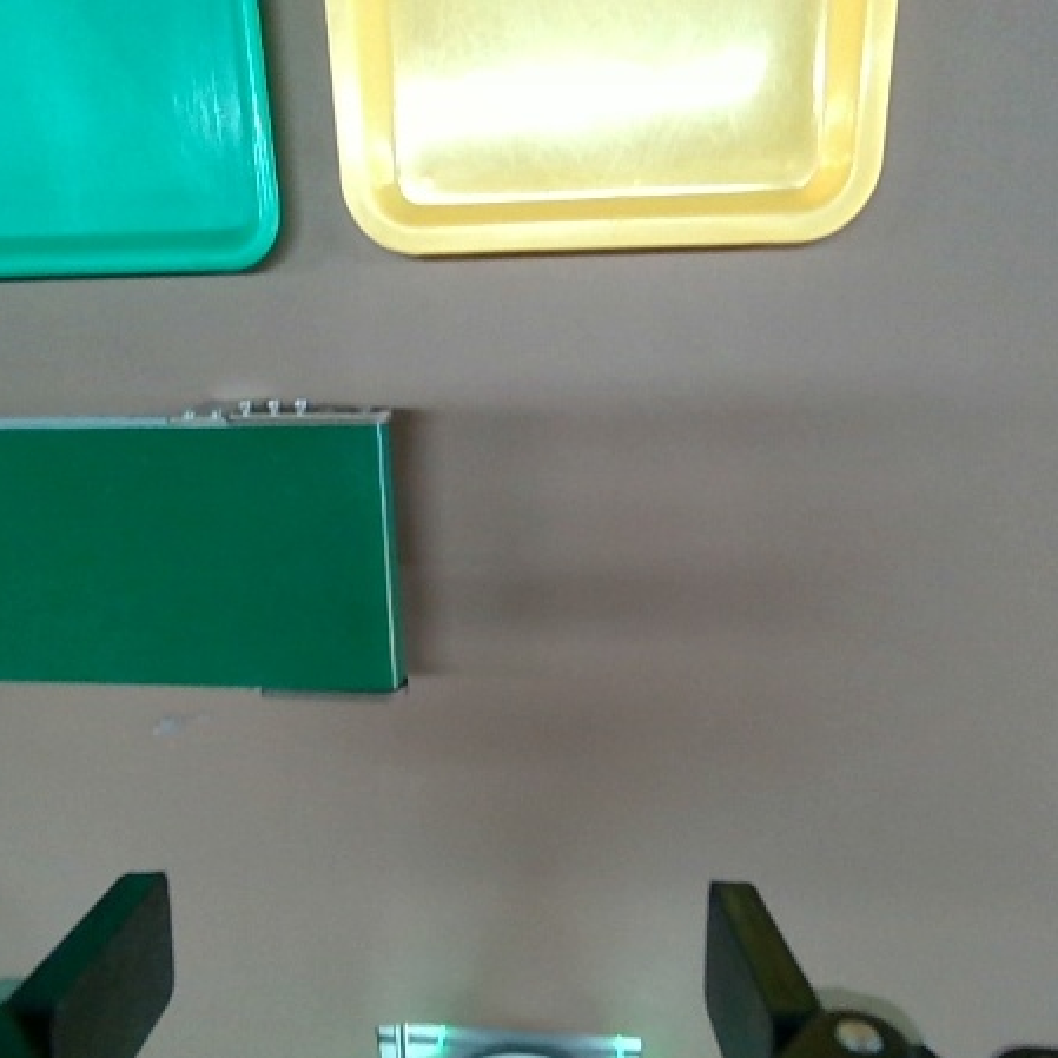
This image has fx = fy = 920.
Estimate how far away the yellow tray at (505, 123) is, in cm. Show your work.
Physical span ≈ 26.5 cm
Edge pixels: (338, 127), (884, 127)
Span in pixels = 884 − 338 = 546 px
Distance = focal length × physical span ÷ span in pixels = 920 × 26.5 ÷ 546 = 44.7 cm
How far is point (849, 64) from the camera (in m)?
0.43
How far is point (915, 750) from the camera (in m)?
0.56
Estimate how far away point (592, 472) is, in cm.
52.4
